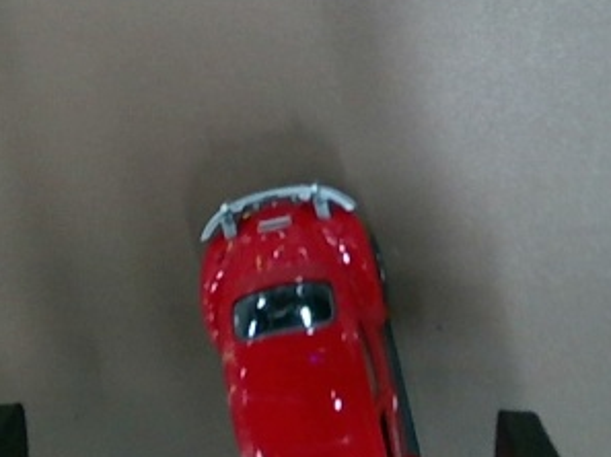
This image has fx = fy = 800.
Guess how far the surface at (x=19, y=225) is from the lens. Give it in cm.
about 21.5 centimeters
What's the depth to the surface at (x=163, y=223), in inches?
about 8.3 inches
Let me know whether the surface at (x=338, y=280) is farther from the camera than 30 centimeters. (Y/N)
N
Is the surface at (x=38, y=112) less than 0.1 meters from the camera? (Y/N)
N
